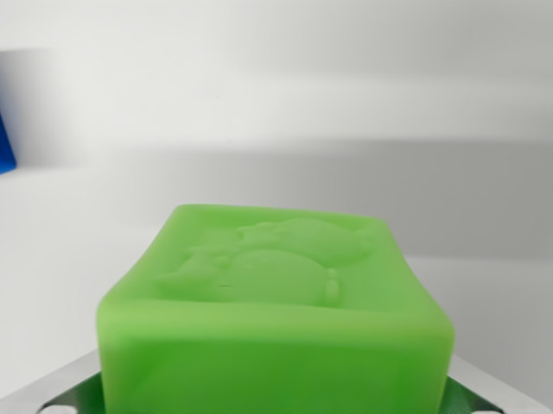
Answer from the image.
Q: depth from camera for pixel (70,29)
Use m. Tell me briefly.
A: Roughly 0.189 metres.
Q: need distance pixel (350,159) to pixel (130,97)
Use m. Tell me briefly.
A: Around 0.103 metres, point to point.
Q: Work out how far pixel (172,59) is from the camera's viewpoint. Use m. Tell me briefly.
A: That's 0.192 metres.
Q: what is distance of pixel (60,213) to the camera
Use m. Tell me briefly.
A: I'd say 0.212 metres.
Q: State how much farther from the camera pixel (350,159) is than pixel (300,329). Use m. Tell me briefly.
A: 0.133 metres farther.
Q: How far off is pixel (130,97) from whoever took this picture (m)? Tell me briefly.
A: Pixel (130,97) sits about 0.197 metres away.
